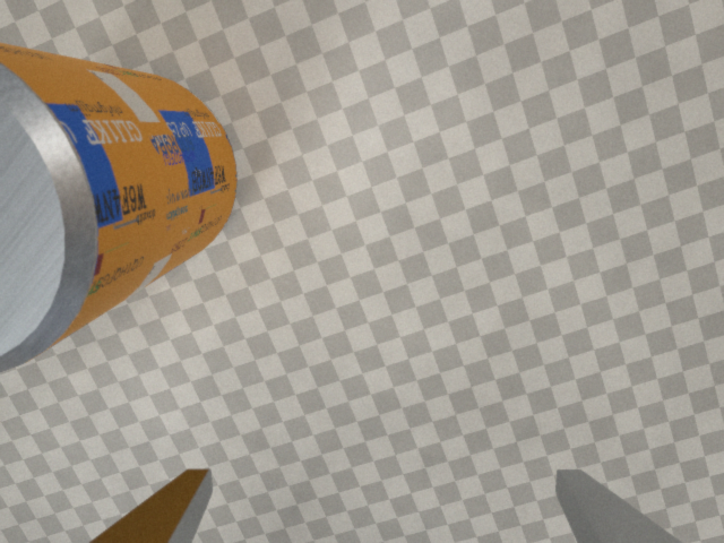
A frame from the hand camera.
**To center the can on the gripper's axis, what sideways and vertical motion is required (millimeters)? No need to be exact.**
Getting the TCP in line with the can takes 59 millimetres left and 61 millimetres up.

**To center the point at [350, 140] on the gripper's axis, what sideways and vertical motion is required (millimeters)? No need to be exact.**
Getting the TCP in line with the point at [350, 140] takes 12 millimetres left and 70 millimetres up.

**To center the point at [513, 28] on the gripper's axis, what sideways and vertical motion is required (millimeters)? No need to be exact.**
Getting the TCP in line with the point at [513, 28] takes 46 millimetres right and 108 millimetres up.

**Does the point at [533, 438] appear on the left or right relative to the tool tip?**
In the photo, the point at [533, 438] is found to the right of the gripper.

